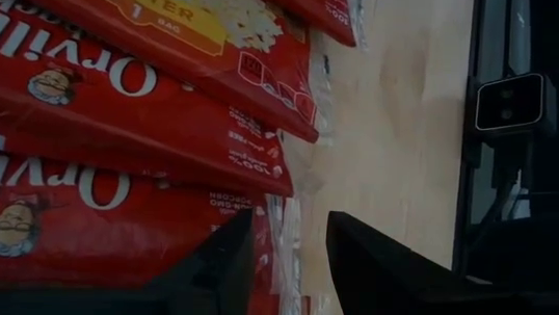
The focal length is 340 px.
Less than 0.2 m from the camera: is that where the surface at (270, 149) is? Format: JSON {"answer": true}
Less than 0.21 m from the camera: is that where the surface at (85, 101) is? Format: JSON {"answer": true}
Less than 0.2 m from the camera: is that where the surface at (67, 283) is? Format: JSON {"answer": true}
Less than 0.07 m from the camera: is that where the surface at (44, 99) is? Format: JSON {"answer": false}
